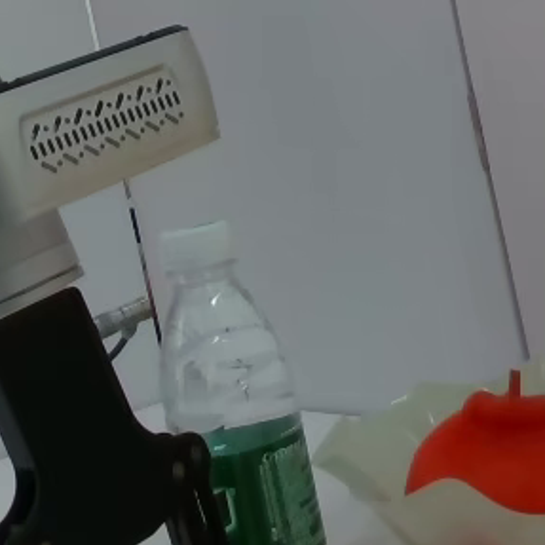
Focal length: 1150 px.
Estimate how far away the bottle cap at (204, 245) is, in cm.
50.0
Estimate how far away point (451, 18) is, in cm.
69.6
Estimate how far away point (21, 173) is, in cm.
36.5
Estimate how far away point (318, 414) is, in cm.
86.5
